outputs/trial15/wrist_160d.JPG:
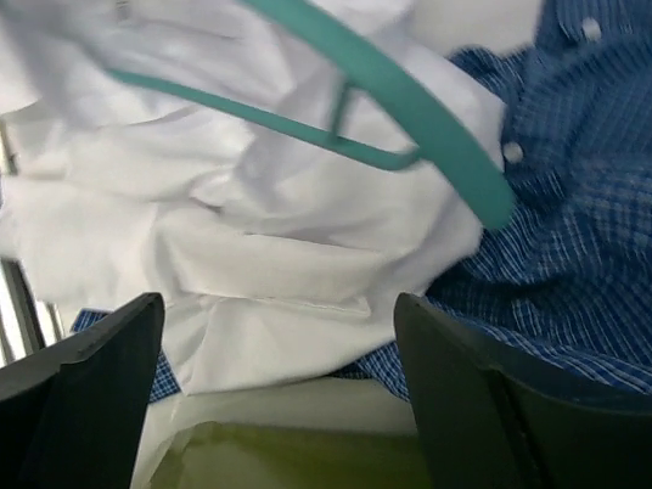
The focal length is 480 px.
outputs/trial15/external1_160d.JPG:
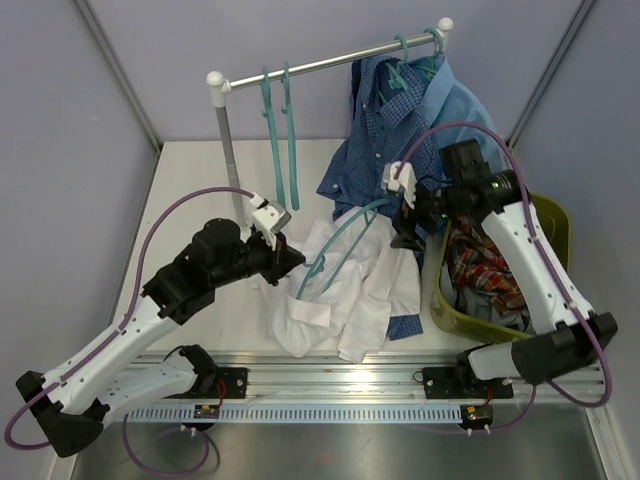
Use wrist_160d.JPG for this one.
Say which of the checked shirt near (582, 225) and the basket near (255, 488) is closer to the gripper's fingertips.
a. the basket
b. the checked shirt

a

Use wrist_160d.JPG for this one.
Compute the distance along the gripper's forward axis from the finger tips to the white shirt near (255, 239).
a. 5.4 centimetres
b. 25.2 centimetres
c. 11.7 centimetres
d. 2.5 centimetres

c

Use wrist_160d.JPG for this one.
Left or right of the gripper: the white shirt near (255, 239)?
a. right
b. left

b

